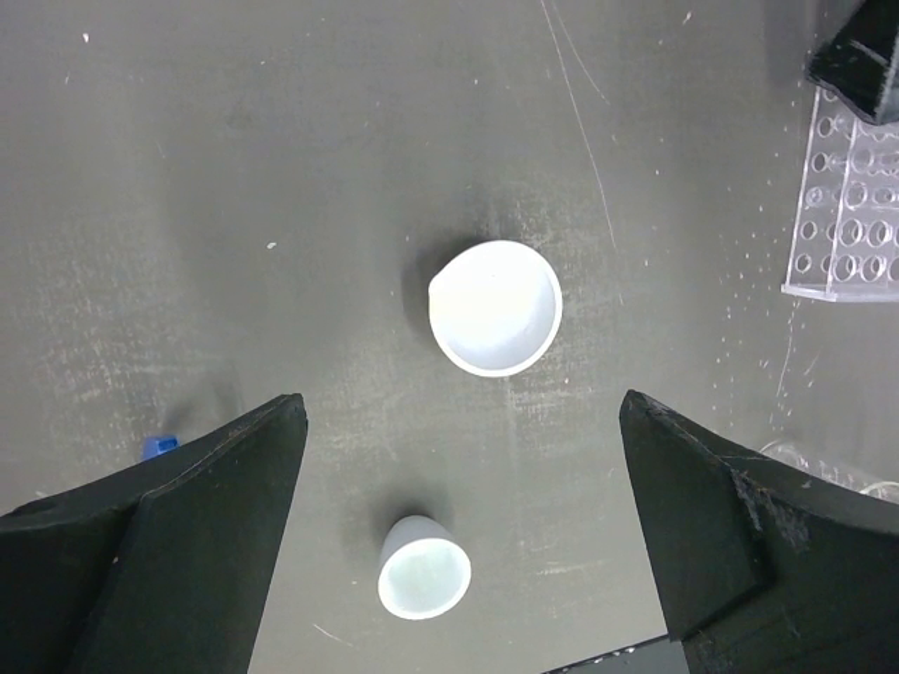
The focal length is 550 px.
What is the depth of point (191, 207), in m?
0.242
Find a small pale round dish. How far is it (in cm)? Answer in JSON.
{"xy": [495, 308], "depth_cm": 27.1}
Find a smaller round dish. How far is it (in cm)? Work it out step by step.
Position in the image: (426, 565)
Edges: (424, 517), (424, 618)
Size in pixels = 618 − 517 = 101 px
True size ≈ 4.9 cm
Depth = focal length × true size / size in pixels = 550 × 4.9 / 101 = 26.7 cm
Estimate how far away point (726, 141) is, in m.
0.298
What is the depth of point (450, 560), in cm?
27.5
